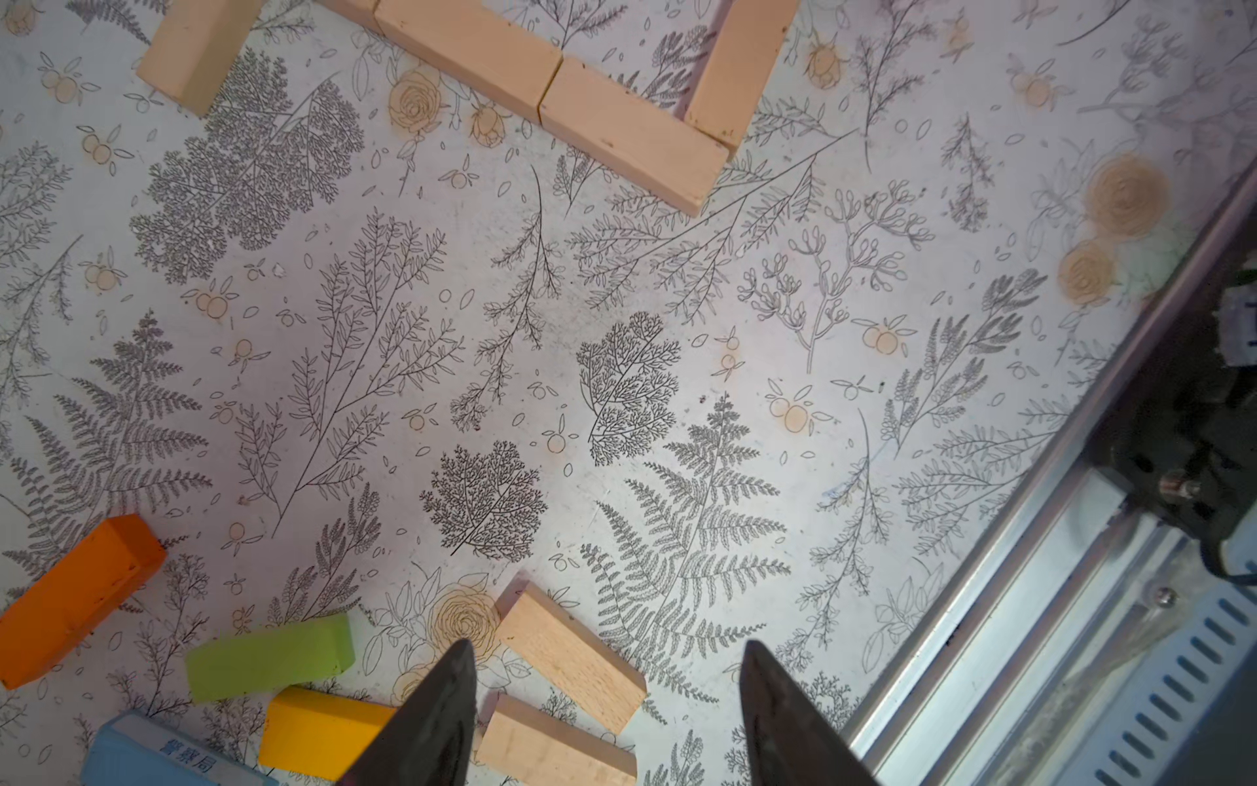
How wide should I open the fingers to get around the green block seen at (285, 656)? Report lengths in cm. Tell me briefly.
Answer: Looks like 2.7cm.
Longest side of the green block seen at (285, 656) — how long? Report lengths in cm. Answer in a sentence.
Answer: It's 8.1cm long.
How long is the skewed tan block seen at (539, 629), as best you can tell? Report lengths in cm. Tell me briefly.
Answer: Looks like 7.4cm.
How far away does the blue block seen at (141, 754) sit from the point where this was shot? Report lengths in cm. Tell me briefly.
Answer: Close to 21.1cm.
